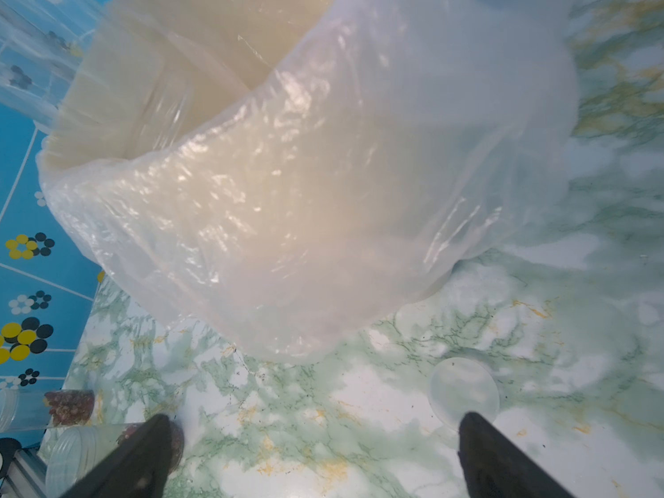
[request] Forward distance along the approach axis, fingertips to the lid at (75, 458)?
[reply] 0.123 m
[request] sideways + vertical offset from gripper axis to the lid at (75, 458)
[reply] Left 0.238 m, down 0.216 m
